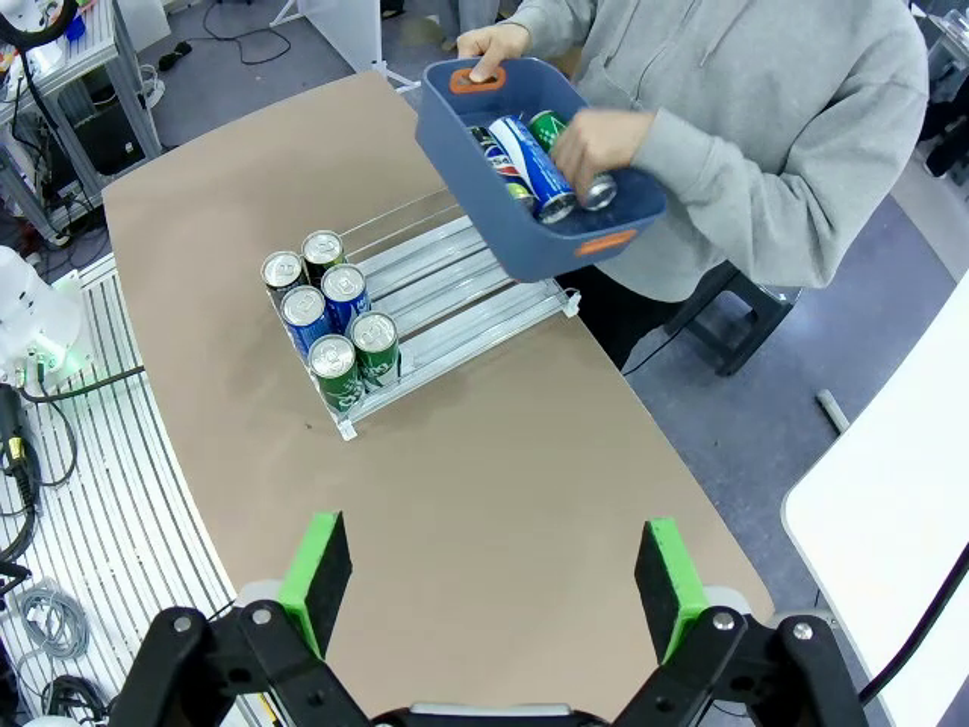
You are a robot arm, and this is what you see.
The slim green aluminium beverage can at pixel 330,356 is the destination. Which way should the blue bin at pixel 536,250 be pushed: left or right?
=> left
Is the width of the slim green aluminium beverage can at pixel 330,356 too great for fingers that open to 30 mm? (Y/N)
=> Y
